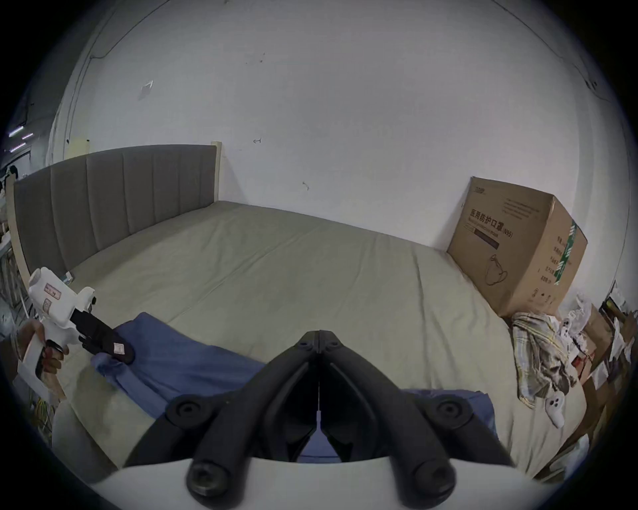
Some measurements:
Seen from the camera, point x=281, y=378 lies at a depth of 6.5 centimeters.
Point x=306, y=125 has a depth from the camera of 84.8 centimeters.
The z-distance from the camera to point x=373, y=151 is 85.7 centimeters.
The image puts point x=277, y=265 at a depth of 52.7 centimeters.
Seen from the camera, of point x=426, y=291 and point x=257, y=185 the further one is point x=257, y=185.
Point x=323, y=214 sits 104.7 centimeters from the camera.
A string stretched from point x=281, y=378 to point x=306, y=125 would measure 108.1 centimeters.
